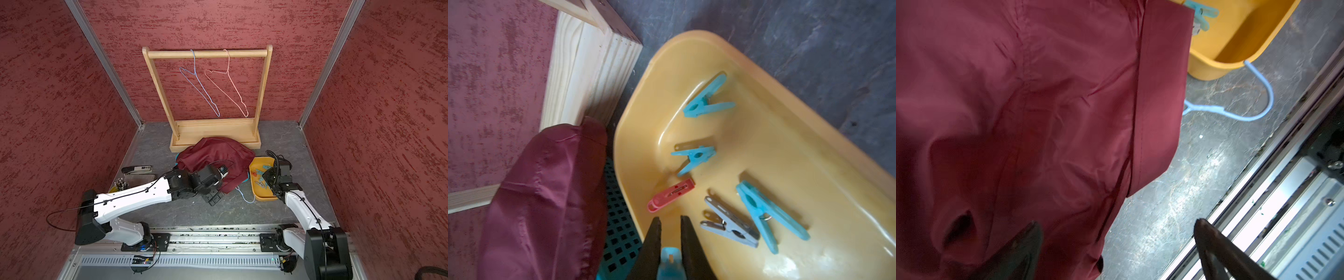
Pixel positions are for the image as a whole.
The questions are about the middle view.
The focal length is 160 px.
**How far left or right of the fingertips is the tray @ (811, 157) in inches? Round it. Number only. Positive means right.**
4

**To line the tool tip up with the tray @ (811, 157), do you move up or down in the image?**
up

